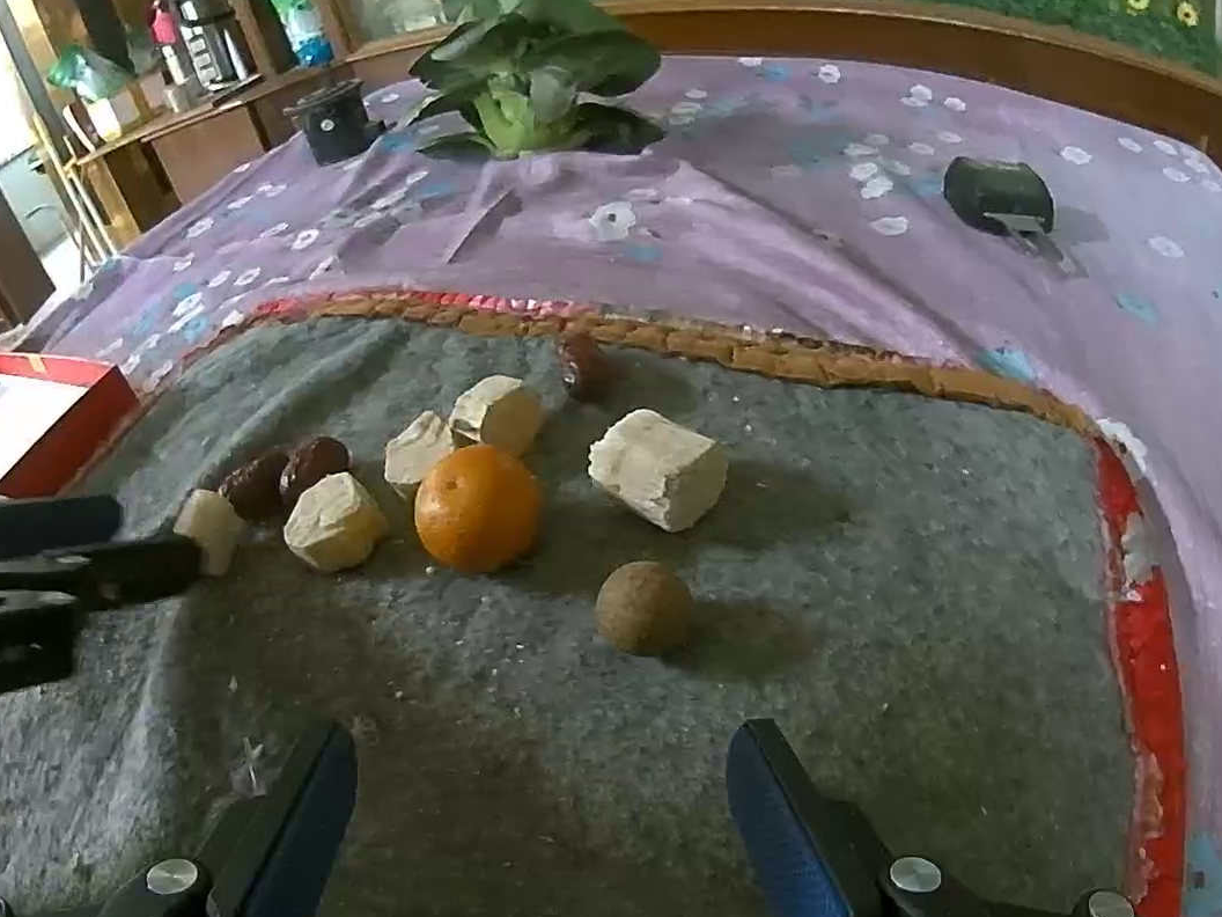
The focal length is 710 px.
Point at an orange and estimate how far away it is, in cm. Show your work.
Position in the image: (481, 499)
Edges: (477, 445), (477, 572)
Size in the image = 572 - 445 = 127 px
Real size ≈ 3.3 cm
Distance = focal length · real size / size in the image = 710 · 3.3 / 127 = 18.4 cm
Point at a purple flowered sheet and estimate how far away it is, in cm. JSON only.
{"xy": [1105, 327], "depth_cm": 20.8}
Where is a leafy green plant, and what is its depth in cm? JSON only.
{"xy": [514, 71], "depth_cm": 35.9}
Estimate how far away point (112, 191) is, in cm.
174.9
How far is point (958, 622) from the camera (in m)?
0.150
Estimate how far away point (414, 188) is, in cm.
42.8
